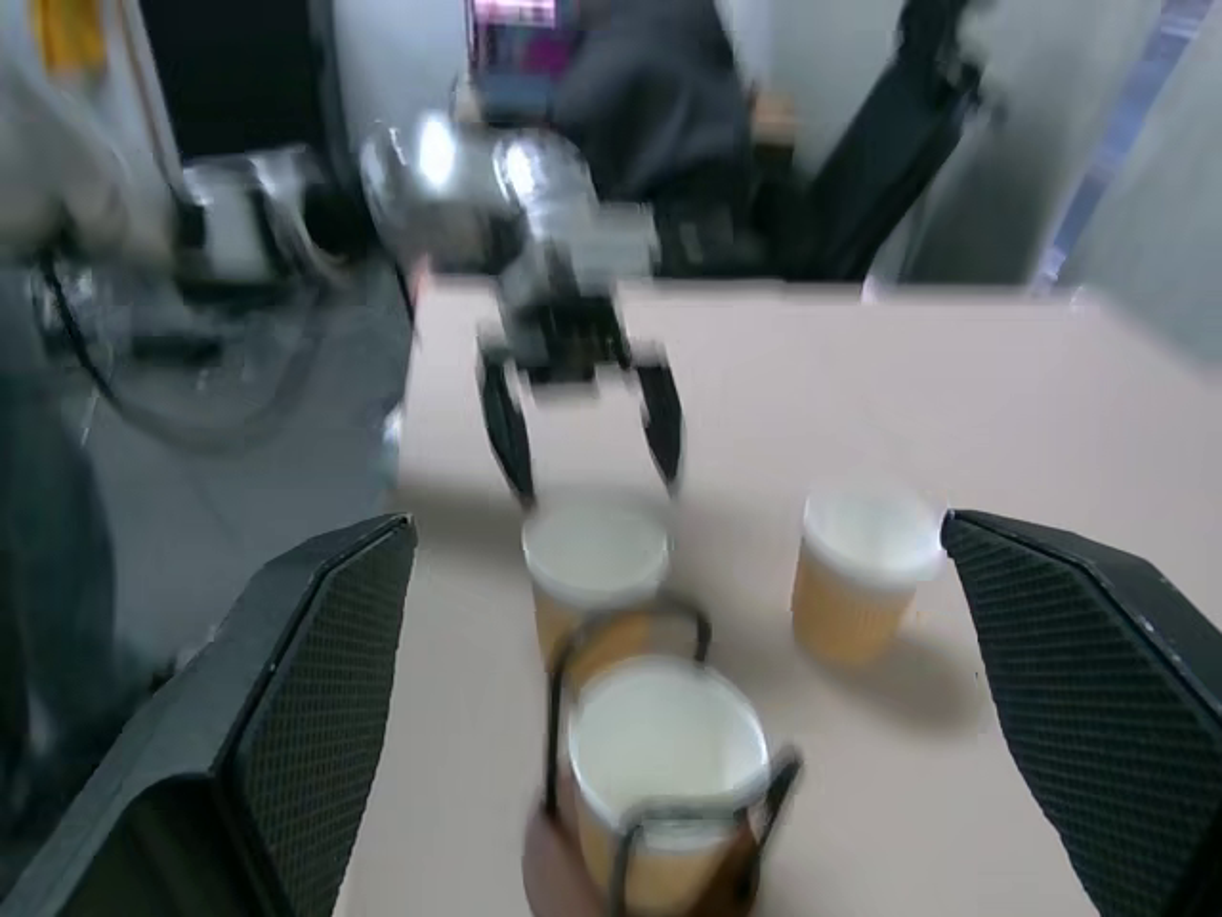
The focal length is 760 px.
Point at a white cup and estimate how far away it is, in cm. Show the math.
Pixel: (596, 553)
Edges: (535, 599), (665, 577)
Span in pixels = sqrt((665 - 535)**2 + (599 - 577)**2) = 132 px
Physical span ~ 6.3 cm
Depth = focal length * physical span / span in pixels = 760 * 6.3 / 132 = 36.3 cm
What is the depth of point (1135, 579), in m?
0.074
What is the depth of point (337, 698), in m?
0.074
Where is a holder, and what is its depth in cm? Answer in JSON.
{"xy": [562, 889], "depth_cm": 30.7}
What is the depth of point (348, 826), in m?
0.077
